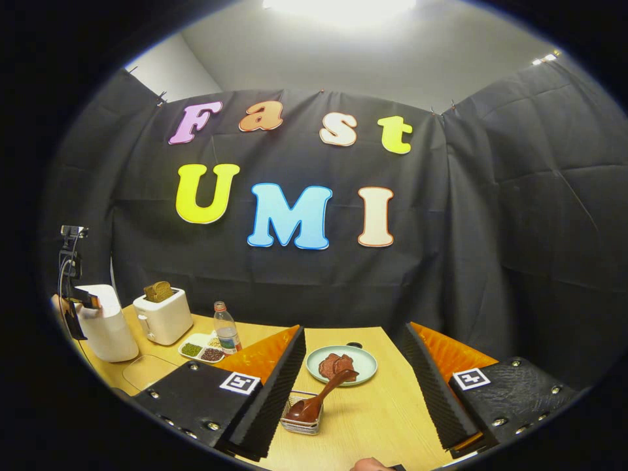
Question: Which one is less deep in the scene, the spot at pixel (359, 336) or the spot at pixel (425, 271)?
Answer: the spot at pixel (359, 336)

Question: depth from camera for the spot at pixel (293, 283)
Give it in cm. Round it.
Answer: approximately 87 centimeters

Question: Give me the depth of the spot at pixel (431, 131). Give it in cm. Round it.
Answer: approximately 96 centimeters

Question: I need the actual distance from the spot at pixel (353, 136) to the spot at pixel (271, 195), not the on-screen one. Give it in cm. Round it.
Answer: approximately 53 centimeters

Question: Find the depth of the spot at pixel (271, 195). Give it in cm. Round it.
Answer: approximately 90 centimeters

